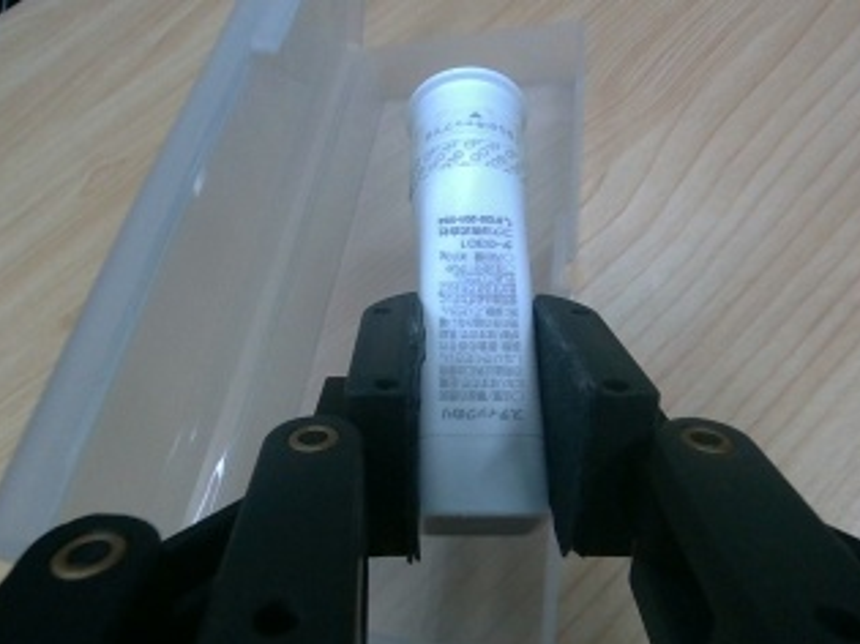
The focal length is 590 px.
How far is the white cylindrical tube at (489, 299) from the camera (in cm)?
10.3
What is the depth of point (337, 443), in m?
0.072
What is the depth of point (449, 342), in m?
0.098
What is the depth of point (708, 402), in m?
0.130
